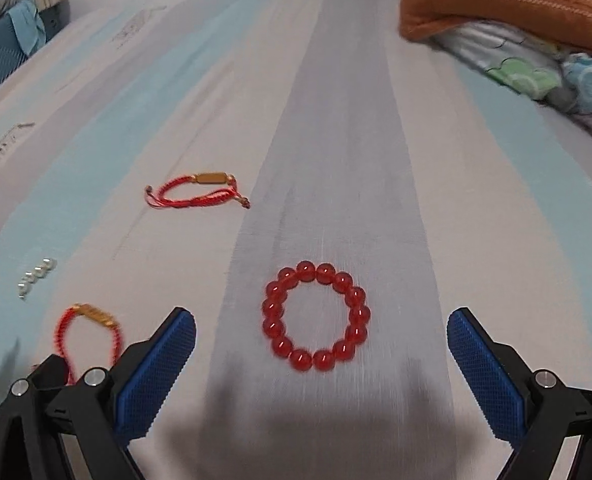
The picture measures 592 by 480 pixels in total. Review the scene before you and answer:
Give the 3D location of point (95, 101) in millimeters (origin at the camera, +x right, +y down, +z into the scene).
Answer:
(-338, -220, 403)

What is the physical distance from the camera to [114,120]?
35.5cm

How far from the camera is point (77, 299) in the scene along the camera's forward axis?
195 millimetres

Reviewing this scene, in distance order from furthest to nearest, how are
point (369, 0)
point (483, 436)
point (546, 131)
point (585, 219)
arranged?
point (369, 0) > point (546, 131) > point (585, 219) > point (483, 436)

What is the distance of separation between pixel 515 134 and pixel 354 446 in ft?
1.405

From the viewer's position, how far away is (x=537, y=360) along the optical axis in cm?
16.1

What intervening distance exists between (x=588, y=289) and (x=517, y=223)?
3.89 inches

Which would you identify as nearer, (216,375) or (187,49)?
(216,375)

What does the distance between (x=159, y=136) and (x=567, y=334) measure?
44.5 centimetres

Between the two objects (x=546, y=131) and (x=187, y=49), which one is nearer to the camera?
(x=546, y=131)

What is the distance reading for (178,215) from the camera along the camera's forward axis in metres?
0.245

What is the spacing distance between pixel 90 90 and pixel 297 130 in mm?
433

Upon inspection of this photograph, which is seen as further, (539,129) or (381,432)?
(539,129)

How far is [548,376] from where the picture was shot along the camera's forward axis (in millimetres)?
58

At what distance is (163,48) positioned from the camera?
0.520 meters

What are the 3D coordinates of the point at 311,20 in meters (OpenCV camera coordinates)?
(0.023, -0.485, 0.569)

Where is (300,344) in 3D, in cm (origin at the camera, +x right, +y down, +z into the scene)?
(0.2, 6.4, 18.3)

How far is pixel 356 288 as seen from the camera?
20.1cm

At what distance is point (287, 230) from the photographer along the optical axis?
23.6 centimetres

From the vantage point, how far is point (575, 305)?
0.180 m

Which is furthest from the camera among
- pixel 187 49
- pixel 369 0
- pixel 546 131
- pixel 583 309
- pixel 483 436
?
pixel 369 0

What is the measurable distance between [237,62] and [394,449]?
1.754 ft

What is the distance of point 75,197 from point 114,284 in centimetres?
13.5
